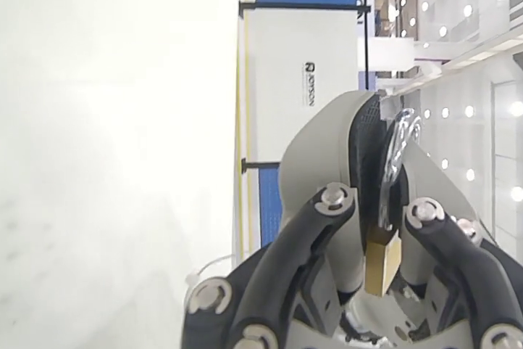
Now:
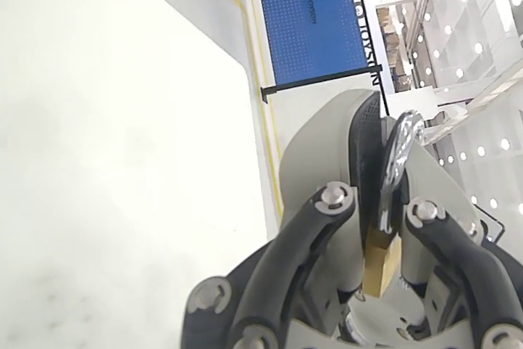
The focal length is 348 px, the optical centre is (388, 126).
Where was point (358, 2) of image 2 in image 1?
out of view
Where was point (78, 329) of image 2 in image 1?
[37, 260]
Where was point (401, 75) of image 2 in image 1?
[384, 20]
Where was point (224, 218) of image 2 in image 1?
[195, 146]
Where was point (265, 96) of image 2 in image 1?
[242, 12]
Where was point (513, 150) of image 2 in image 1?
[475, 119]
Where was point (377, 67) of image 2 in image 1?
[365, 8]
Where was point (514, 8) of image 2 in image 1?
out of view
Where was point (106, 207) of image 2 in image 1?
[76, 128]
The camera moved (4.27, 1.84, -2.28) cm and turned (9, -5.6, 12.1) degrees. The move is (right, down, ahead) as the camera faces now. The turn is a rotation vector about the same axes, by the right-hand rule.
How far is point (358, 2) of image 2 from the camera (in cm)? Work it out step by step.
Same point in image 1: out of view, so can't triangulate
Depth by eye: about 372.0 cm
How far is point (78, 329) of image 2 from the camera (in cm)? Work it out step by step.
Same point in image 1: (37, 260)
Lens distortion: too large to triangulate
Depth by eye: about 23.6 cm
